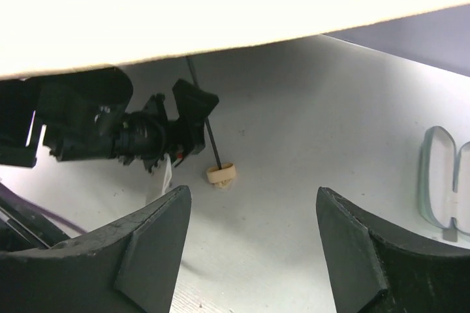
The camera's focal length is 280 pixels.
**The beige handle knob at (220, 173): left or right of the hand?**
left

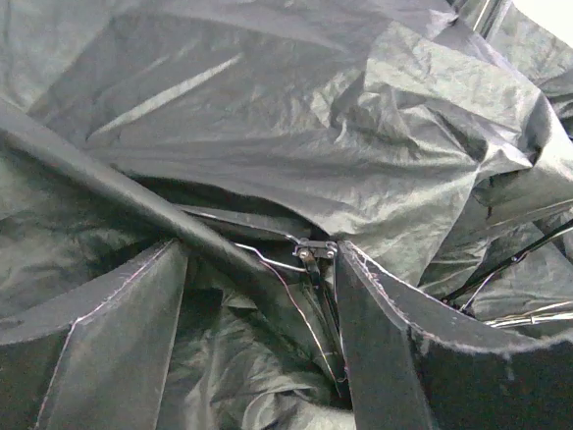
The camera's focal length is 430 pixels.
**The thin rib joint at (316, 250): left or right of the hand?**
right

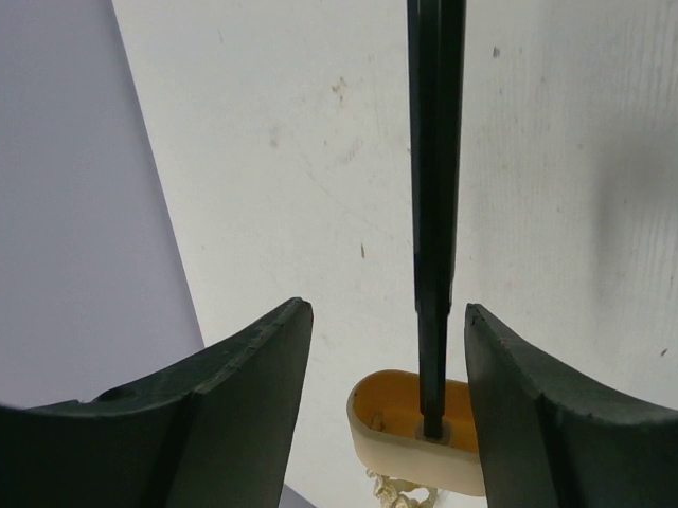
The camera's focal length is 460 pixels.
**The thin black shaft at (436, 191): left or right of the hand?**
right

